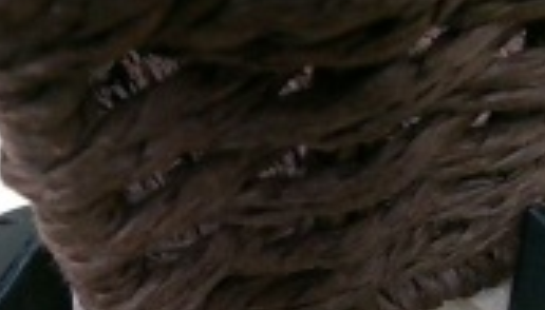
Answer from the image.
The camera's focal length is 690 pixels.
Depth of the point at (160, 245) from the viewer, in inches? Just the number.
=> 2.6
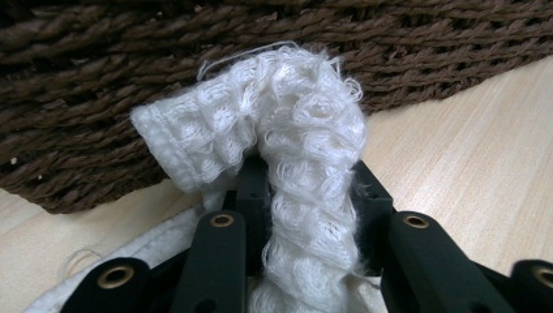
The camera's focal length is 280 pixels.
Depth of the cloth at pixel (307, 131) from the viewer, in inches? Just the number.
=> 2.9
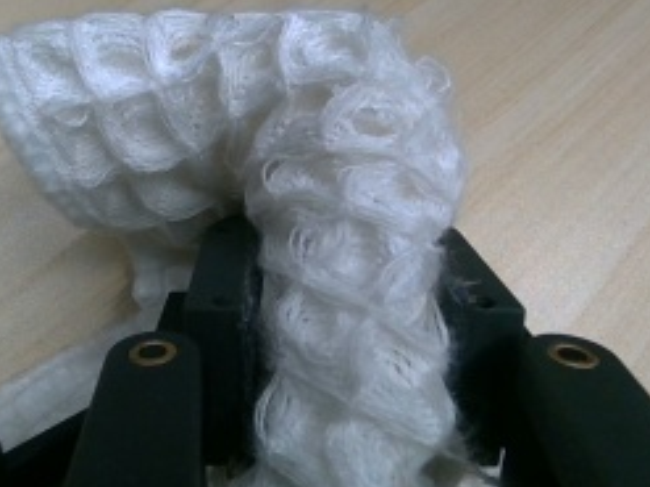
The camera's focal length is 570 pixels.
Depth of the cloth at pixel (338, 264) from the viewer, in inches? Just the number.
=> 2.6
